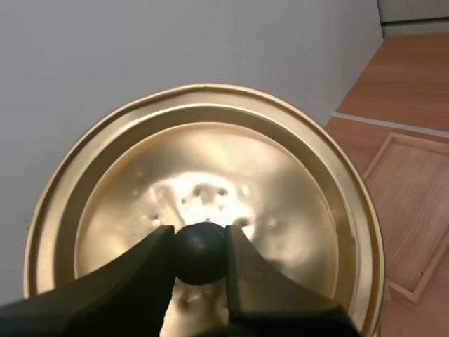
How far into the scene is the gold lid located at (x=211, y=204), counting from the camera? Tell me briefly. -> About 140 millimeters.
Could you estimate how far the surface at (x=105, y=242) is from the camera? Tell me briefly. -> Looks like 137 millimeters.
Can you measure the gold lid located at (x=211, y=204) to the surface at (x=100, y=71)? Tell me briefly. -> Roughly 270 millimeters.
i need the depth for the surface at (x=117, y=68)
Tell me briefly. -> Approximately 335 millimeters.
what is distance of the surface at (x=93, y=295) to the camera
Tell me briefly. -> I'd say 64 millimeters.
Say the depth of the surface at (x=418, y=210). Tell me briefly. -> Depth: 517 millimeters.
